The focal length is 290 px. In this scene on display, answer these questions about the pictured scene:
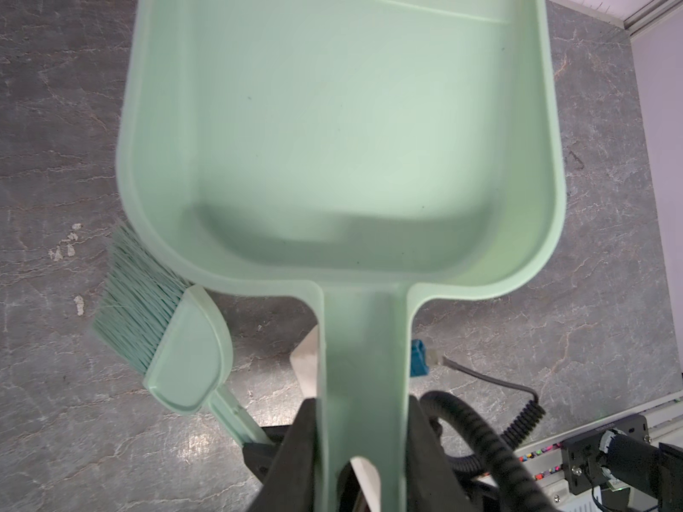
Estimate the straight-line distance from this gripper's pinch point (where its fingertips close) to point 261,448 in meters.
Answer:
0.136

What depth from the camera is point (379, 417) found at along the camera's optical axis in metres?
0.079

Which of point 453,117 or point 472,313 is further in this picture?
point 472,313

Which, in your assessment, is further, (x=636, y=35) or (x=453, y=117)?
(x=636, y=35)

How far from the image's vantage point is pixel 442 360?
0.375 metres

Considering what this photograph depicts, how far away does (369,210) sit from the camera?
116 mm

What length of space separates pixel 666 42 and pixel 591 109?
0.249 meters

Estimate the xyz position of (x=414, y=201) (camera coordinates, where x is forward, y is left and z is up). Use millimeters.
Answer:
(117, -30, 21)

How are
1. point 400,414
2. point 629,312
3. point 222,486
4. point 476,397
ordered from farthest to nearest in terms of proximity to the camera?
point 629,312
point 476,397
point 222,486
point 400,414

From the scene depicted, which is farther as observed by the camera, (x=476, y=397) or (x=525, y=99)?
(x=476, y=397)

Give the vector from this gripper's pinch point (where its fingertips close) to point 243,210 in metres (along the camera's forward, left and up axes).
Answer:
(0.018, 0.041, 0.066)

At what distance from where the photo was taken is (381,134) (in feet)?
0.382

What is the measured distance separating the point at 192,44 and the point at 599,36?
2.672ft

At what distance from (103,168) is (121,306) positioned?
0.155m

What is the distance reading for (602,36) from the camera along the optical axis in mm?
562

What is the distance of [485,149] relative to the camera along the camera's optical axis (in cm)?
12.0

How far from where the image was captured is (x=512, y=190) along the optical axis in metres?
0.113

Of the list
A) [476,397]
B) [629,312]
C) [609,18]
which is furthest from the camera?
[609,18]

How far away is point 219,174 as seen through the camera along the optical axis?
112mm

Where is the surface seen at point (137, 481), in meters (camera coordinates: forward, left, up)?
(0.279, 0.189, -0.196)

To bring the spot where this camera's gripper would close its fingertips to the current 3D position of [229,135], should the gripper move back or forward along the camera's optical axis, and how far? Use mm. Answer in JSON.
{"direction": "forward", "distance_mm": 17}

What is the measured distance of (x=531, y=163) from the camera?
0.105 metres

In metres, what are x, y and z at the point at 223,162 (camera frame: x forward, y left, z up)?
(0.112, 0.045, 0.034)

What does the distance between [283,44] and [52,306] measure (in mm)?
311

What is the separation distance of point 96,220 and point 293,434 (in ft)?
1.038

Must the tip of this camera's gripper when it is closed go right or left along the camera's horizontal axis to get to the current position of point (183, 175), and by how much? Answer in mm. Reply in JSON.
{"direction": "left", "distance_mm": 61}

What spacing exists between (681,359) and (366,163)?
87.5 centimetres
